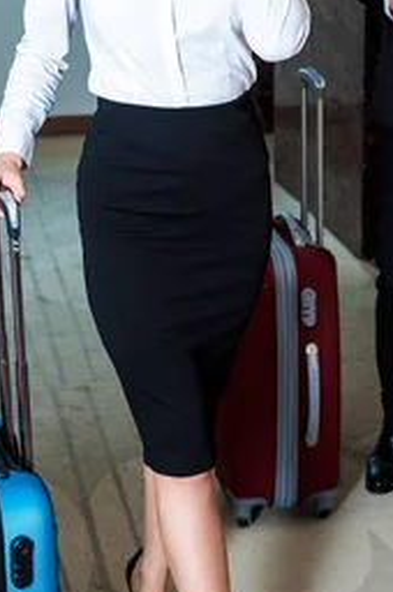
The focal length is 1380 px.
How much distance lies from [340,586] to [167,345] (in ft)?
2.98

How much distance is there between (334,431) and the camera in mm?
2944

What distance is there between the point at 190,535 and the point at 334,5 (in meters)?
3.15

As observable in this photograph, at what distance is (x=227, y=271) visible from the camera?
6.98ft

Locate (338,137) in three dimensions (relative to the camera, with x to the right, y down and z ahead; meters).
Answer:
(0.52, -0.58, 5.04)

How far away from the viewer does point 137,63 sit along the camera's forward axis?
2025mm

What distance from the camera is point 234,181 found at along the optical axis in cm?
209

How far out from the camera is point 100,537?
118 inches

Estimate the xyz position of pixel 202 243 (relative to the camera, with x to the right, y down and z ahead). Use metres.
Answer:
(0.01, -0.08, 2.10)

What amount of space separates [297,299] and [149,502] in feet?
2.00

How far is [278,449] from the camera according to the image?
2895 mm

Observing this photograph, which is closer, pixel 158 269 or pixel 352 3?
pixel 158 269

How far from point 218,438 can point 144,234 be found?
90 cm

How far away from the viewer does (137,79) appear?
2033 millimetres

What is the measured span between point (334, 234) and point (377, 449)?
2.07 m

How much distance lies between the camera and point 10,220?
2.01 metres

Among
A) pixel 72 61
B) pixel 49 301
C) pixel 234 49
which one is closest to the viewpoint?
pixel 234 49

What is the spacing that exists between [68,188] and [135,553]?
10.7 feet

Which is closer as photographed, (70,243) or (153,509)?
(153,509)

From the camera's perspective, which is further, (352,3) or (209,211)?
(352,3)

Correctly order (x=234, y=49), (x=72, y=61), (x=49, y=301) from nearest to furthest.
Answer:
(x=234, y=49) < (x=49, y=301) < (x=72, y=61)

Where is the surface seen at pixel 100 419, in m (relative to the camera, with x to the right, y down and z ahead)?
(-0.24, 0.31, 3.56)

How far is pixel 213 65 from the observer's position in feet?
6.67
